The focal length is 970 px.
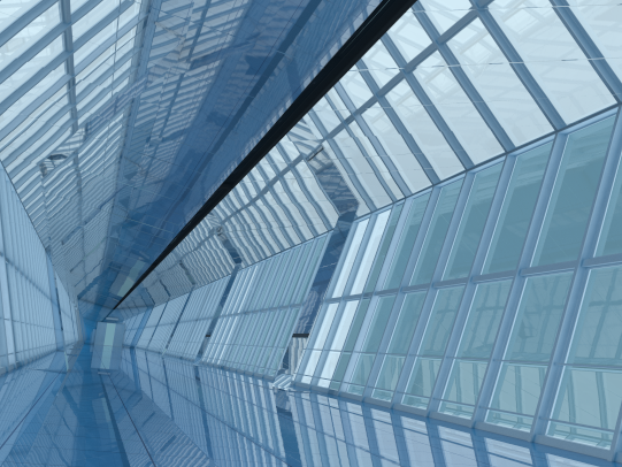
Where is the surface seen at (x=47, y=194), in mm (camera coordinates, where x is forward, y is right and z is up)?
(27014, -7165, 1092)

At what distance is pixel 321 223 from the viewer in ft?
92.2

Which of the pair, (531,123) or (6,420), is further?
(531,123)

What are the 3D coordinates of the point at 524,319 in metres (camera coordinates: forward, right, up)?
(34.66, 7.31, -2.78)

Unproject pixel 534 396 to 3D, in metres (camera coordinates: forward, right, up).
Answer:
(33.84, 7.32, -5.13)

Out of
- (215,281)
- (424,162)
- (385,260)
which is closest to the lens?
(424,162)

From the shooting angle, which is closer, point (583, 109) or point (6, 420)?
point (6, 420)

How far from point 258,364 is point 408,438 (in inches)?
910

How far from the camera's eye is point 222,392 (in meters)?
18.7

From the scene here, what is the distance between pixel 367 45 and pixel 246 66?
184cm

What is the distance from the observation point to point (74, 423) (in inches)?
372

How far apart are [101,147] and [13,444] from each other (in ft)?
36.4

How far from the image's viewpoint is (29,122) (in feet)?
57.3

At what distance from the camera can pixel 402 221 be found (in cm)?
2324

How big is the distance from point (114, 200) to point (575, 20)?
17.1 metres

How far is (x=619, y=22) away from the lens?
9.09m

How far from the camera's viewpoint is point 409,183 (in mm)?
20511

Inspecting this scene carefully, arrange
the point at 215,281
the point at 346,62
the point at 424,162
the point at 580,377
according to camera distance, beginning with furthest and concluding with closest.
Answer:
1. the point at 215,281
2. the point at 580,377
3. the point at 424,162
4. the point at 346,62

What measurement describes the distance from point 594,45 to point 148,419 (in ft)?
19.8

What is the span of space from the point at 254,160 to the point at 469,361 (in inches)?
775

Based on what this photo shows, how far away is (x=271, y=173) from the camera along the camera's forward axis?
1688cm

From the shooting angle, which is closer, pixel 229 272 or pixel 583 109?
pixel 583 109

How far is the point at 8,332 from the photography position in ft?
69.5
